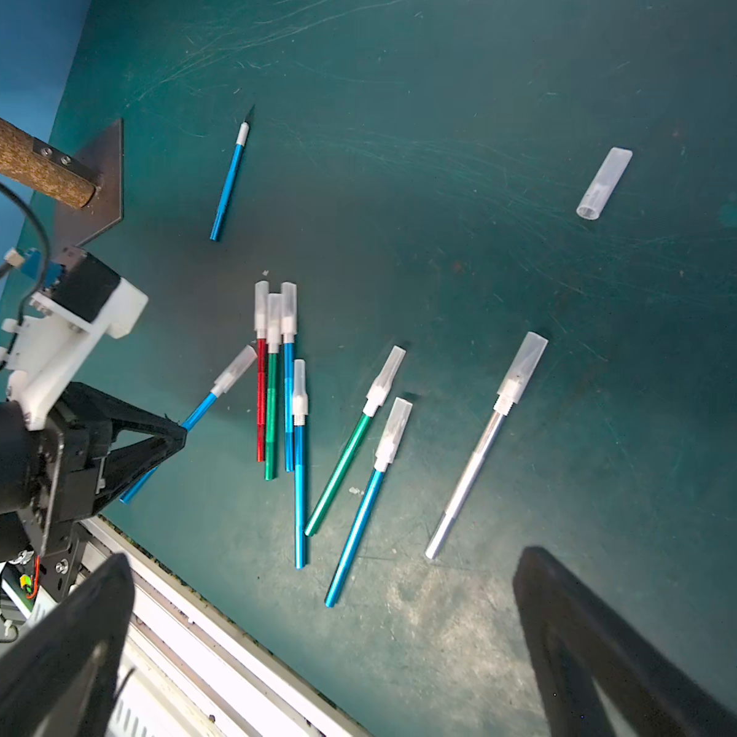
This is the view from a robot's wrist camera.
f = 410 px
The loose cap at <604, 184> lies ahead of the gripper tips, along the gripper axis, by 0.200 meters.
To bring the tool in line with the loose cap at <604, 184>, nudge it right.
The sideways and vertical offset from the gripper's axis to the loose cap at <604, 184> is 0.170 meters to the right and 0.058 meters up.
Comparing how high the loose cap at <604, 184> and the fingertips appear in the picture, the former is higher.
